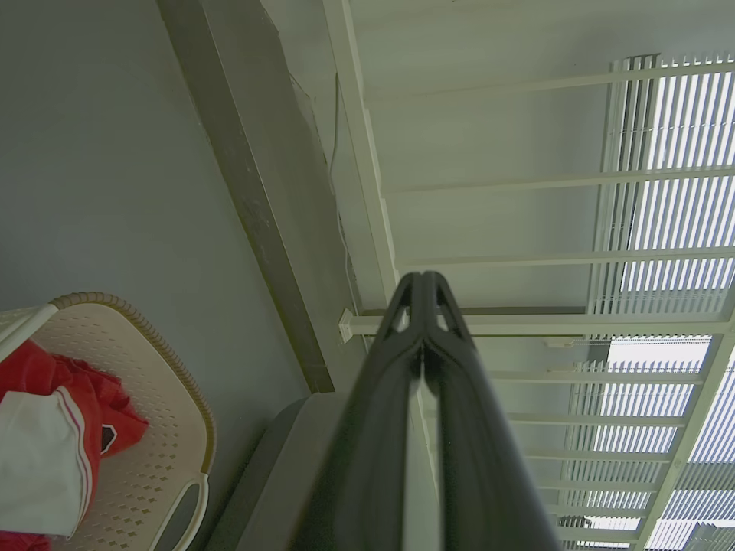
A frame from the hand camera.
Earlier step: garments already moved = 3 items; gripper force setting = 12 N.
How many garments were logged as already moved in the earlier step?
3 items
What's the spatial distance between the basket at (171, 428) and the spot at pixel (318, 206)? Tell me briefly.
Roughly 58.6 cm.
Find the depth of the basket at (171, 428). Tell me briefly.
49.0 cm, roughly.
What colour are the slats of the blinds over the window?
The blind slats are white or light grey.
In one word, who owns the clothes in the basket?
Unknown; the photo can't show who owns them.
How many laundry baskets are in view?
One basket
